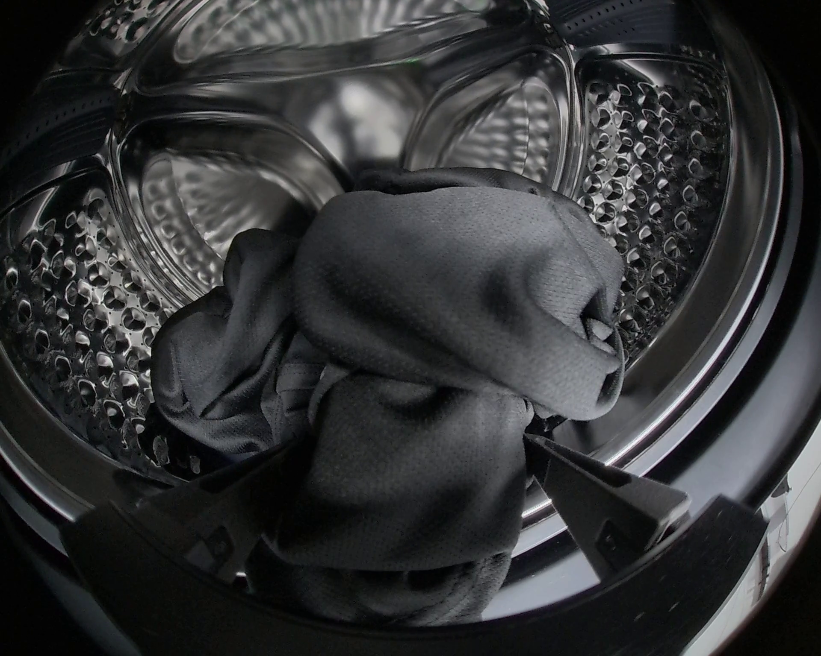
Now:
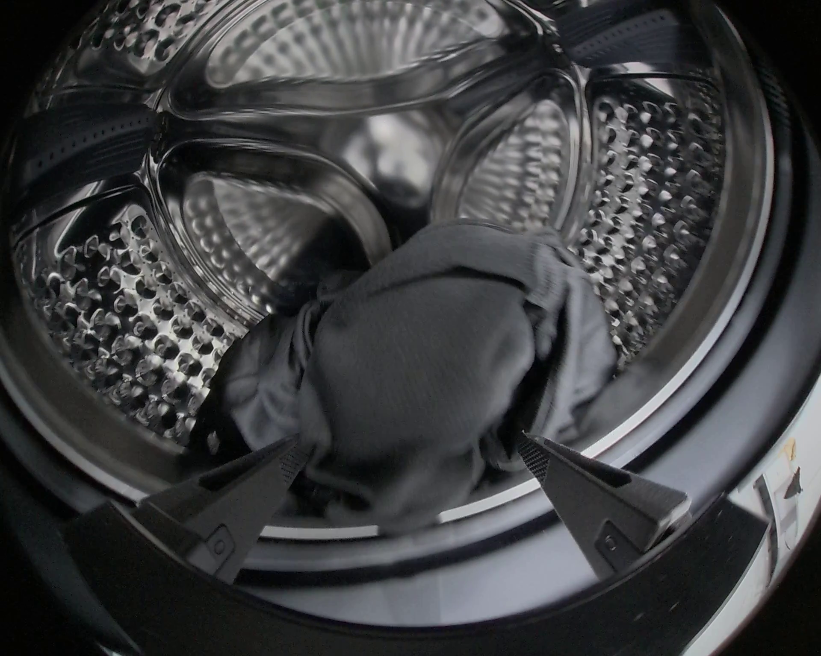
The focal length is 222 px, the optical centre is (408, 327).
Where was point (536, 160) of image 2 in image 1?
[521, 142]
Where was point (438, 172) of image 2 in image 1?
[409, 141]
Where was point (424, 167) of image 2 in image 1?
[395, 138]
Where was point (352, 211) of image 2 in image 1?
[315, 187]
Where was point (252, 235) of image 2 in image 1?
[211, 218]
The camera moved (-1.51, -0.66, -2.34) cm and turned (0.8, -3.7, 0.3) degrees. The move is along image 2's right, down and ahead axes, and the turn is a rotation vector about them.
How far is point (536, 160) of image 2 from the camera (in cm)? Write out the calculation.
In image 1: (521, 142)
Lens distortion: too large to triangulate
Depth ≈ 20.3 cm
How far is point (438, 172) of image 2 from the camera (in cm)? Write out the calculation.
In image 1: (409, 141)
Lens distortion: too large to triangulate
Depth ≈ 16.9 cm
